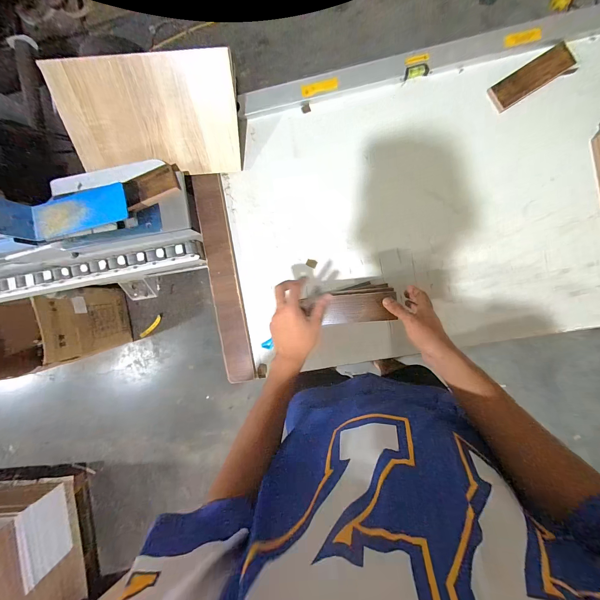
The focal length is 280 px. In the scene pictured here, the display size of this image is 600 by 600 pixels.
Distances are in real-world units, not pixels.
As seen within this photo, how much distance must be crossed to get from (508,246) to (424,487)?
23.39 inches

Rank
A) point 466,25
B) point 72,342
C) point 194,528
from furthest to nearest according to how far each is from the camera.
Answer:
1. point 466,25
2. point 72,342
3. point 194,528

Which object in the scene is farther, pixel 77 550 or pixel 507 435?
pixel 77 550

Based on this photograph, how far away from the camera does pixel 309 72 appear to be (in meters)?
1.575

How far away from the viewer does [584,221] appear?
25.02 inches

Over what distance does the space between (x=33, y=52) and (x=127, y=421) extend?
178.9cm

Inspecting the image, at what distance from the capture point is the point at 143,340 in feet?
5.399

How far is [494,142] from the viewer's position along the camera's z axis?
2.129ft

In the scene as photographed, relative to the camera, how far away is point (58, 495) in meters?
1.473

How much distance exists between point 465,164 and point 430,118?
0.138 metres

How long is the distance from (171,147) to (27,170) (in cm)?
43.6

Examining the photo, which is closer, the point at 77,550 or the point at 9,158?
the point at 9,158

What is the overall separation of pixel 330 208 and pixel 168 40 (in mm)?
1746

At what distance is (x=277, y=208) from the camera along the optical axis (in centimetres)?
71.5

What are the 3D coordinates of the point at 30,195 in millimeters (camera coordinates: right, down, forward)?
(-724, -280, 753)

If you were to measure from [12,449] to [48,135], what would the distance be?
188.2 cm

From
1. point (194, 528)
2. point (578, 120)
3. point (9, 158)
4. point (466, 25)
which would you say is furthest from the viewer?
point (466, 25)

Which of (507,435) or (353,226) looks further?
(353,226)

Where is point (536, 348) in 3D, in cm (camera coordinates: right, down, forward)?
(120.6, 24.5, 142.9)

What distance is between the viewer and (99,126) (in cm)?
64.1

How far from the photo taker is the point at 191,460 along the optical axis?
1685 mm

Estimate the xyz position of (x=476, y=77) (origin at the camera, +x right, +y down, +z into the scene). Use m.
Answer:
(0.397, -0.499, 0.630)

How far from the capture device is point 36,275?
71.0 centimetres
